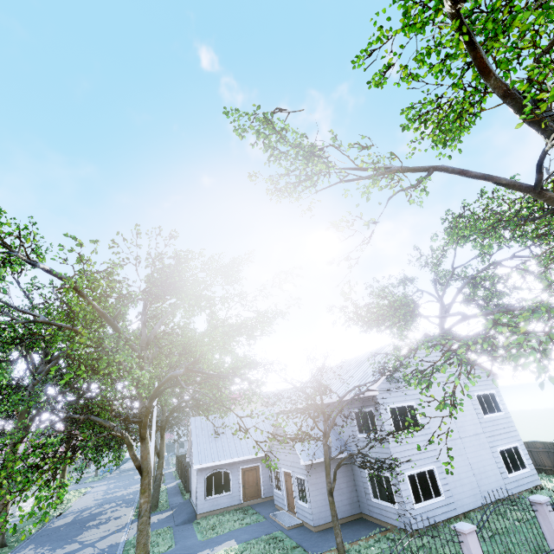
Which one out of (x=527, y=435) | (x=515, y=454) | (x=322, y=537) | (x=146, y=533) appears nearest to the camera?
(x=146, y=533)

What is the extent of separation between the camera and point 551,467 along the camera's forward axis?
17938 millimetres

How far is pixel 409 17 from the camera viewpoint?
7145 millimetres

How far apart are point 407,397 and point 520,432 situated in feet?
120

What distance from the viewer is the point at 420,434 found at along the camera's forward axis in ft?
48.5

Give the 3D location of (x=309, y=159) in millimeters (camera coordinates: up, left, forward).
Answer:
(4258, -1178, 10055)

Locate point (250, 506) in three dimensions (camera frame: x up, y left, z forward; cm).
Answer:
(-1679, 193, 2023)

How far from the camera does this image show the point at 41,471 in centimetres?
865

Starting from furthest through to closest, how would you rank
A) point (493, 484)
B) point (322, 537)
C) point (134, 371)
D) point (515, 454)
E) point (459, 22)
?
1. point (515, 454)
2. point (493, 484)
3. point (322, 537)
4. point (134, 371)
5. point (459, 22)

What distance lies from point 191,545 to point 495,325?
62.7 ft

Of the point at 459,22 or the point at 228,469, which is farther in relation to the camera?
the point at 228,469

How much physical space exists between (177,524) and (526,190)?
26.3 metres

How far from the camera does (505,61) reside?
193 inches

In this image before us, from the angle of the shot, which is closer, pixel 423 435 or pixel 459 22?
pixel 459 22

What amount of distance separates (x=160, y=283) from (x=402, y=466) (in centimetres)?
1454

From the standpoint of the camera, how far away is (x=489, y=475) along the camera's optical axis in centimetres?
1512

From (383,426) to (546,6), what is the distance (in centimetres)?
1564

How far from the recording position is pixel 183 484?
31.0m

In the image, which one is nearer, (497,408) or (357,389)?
(357,389)

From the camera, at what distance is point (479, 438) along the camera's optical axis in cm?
1602

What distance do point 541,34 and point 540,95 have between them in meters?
2.96

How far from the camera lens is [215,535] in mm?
15977

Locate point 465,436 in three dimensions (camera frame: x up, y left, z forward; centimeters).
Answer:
(-908, -1070, 1574)
